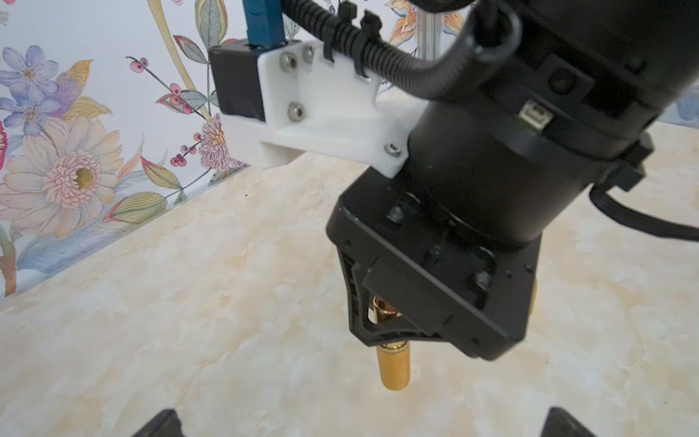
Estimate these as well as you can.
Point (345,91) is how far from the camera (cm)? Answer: Approximately 12.9 cm.
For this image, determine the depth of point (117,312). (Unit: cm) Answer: Approximately 36.2 cm.
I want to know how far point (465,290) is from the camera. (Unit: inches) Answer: Approximately 4.2 in.
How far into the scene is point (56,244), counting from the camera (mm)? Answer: Approximately 446 mm.
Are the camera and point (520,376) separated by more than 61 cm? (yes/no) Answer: No.
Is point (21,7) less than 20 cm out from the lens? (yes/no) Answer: No.
